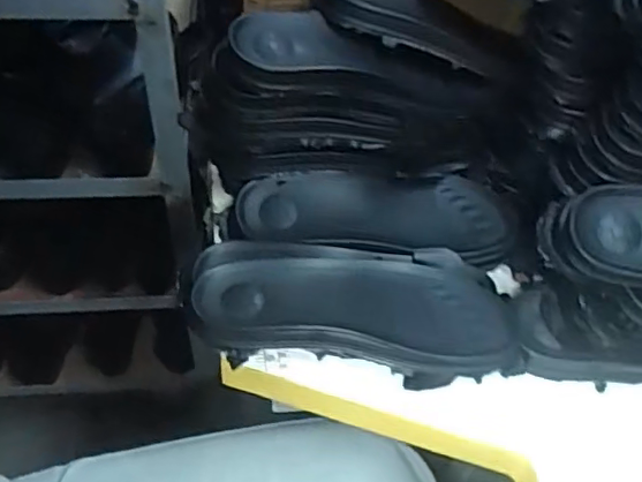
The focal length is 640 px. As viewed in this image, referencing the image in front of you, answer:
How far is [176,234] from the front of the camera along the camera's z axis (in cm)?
84.1

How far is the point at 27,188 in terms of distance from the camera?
0.785 m

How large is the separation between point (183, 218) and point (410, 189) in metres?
0.359

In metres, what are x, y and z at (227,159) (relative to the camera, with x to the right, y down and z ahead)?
(-0.080, -0.070, 0.547)

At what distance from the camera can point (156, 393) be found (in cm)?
116.5

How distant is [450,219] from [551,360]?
0.147 m

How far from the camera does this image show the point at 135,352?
1.185 m

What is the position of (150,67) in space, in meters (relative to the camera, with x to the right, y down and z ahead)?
(-0.183, -0.187, 0.685)

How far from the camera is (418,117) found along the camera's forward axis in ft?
1.774

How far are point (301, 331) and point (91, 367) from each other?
2.807ft

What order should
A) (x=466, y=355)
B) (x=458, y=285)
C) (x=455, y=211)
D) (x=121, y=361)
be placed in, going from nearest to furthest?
(x=466, y=355)
(x=458, y=285)
(x=455, y=211)
(x=121, y=361)

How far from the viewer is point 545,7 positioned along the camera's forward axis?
563 millimetres

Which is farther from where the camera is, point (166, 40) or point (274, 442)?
point (166, 40)

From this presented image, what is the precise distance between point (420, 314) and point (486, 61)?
9.13 inches

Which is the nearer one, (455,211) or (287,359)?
(287,359)

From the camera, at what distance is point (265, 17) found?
0.528 metres

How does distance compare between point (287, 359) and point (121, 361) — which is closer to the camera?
point (287, 359)

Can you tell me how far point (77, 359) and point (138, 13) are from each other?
29.70 inches

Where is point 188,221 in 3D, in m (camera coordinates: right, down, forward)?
(-0.172, -0.025, 0.827)

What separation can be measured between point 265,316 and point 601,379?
251 millimetres

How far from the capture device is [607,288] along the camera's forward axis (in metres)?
0.475

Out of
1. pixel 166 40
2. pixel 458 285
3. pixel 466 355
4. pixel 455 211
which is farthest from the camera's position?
pixel 166 40

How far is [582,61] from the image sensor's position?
1.721 feet
